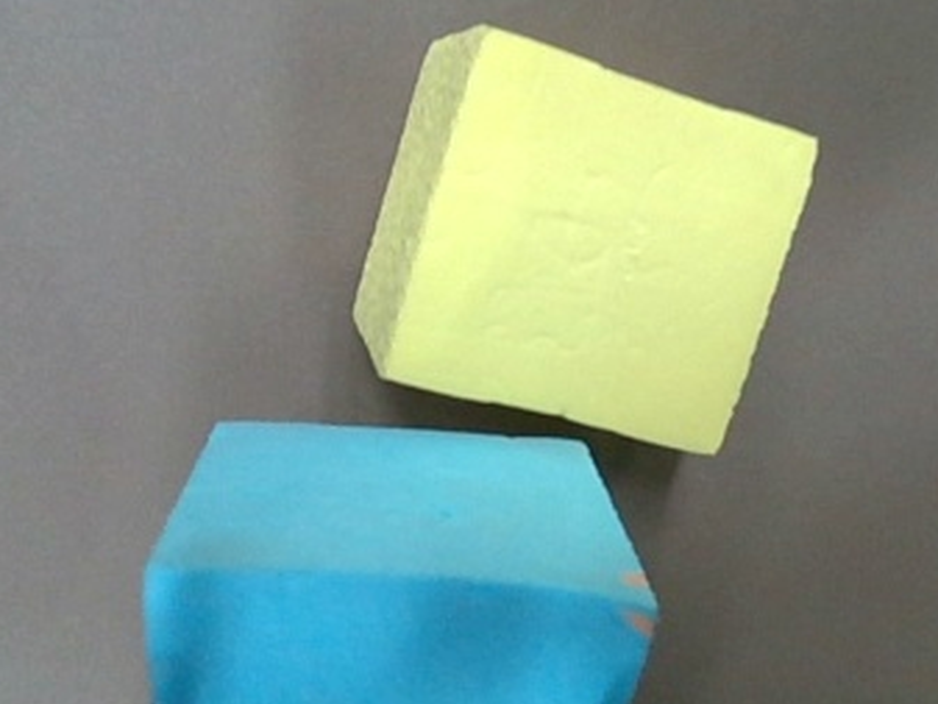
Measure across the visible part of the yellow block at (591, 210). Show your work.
Real size ≈ 5.7 cm
Endpoints: (533, 411), (629, 80)
Apparent size = sqrt((629 - 533)^2 + (411 - 80)^2) = 345 px
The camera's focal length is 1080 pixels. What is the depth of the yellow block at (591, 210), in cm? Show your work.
Distance from the camera = focal length * real size / apparent size = 1080 * 5.7 / 345 = 17.8 cm
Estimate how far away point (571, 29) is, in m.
0.228
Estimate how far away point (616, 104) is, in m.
0.174
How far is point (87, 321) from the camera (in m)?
0.226
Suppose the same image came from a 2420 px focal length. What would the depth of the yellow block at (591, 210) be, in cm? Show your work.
Distance from the camera = focal length * real size / apparent size = 2420 * 5.7 / 345 = 40.0 cm
